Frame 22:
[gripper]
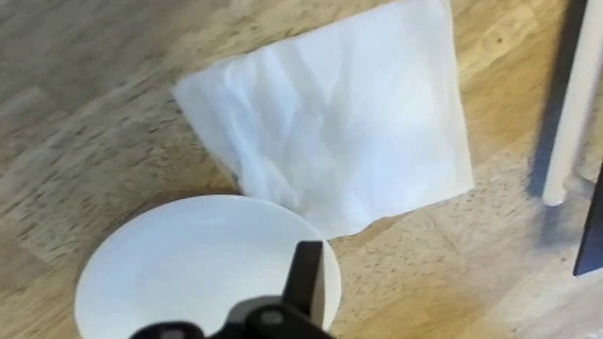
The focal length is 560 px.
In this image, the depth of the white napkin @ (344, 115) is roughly 34.1 cm.
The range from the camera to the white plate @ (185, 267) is 37.4 cm.
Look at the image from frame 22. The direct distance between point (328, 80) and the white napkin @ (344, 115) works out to 2.4 cm.
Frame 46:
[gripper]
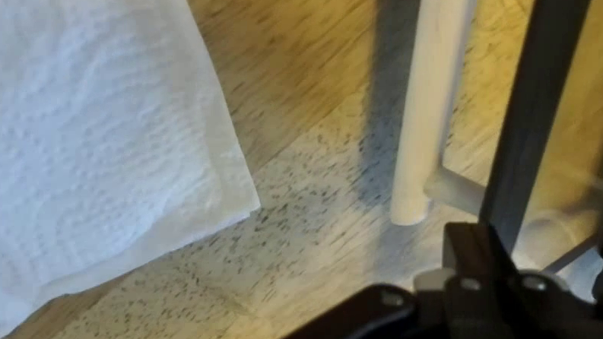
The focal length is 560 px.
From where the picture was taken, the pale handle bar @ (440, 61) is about 17.9 cm away.
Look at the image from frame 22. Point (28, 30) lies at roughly 30.2 cm from the camera.
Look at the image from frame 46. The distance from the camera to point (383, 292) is 11.9 cm.
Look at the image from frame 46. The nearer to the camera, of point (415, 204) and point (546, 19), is point (546, 19).
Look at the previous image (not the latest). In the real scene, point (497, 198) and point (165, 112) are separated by 24.2 cm, point to point.
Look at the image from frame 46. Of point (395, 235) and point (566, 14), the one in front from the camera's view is point (566, 14).
